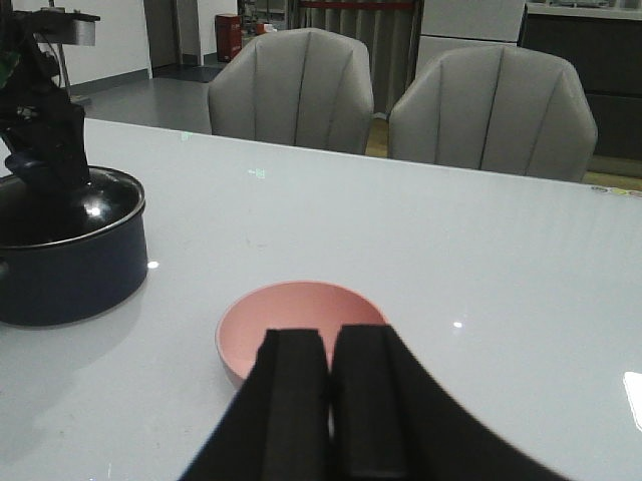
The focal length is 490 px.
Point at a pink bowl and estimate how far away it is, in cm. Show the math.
Location: (292, 321)
Endpoints: (217, 344), (376, 306)
Apparent span = sqrt((376 - 217)^2 + (344 - 306)^2) = 163 px
True span ≈ 13.8 cm
Depth = focal length * true span / apparent span = 490 * 13.8 / 163 = 41.5 cm
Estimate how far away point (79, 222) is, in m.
0.458
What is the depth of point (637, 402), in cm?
41.0
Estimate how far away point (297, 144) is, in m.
1.462
